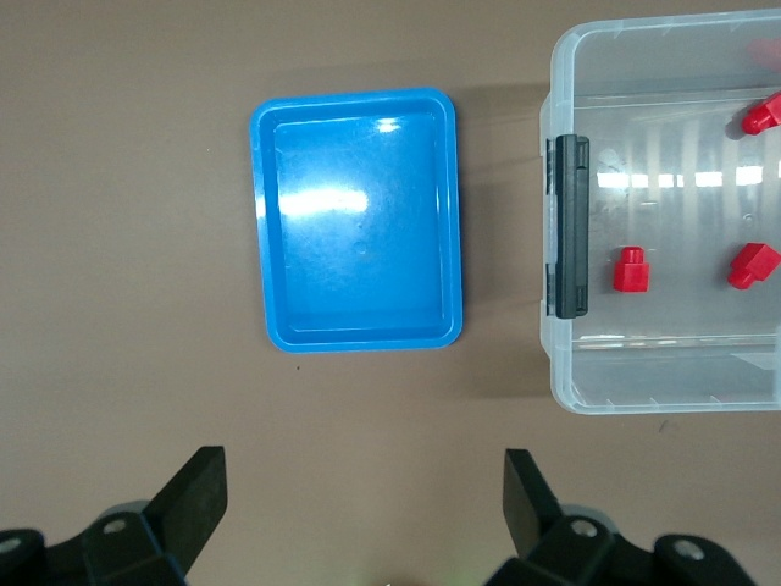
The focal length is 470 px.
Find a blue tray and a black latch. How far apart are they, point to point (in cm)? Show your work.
Blue tray: at (356, 180), depth ≈ 63.4 cm
Black latch: at (568, 153), depth ≈ 45.0 cm
Difference across the image ≈ 21.7 cm
Depth difference = 63.4 - 45.0 = 18.4 cm
Total distance = √(difference across the image² + depth difference²) = √(21.7² + 18.4²) = 28.5 cm
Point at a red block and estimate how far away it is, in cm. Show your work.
Pixel: (632, 271)
Opposite edges: (631, 247), (631, 292)
Size in the image = 292 - 247 = 45 px
Actual size ≈ 5.7 cm
Depth = focal length · actual size / size in the image = 470 · 5.7 / 45 = 59.5 cm
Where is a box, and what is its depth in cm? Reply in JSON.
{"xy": [654, 167], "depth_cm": 60.7}
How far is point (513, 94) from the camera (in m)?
0.61
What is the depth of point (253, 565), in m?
0.73
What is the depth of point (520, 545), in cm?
13.0
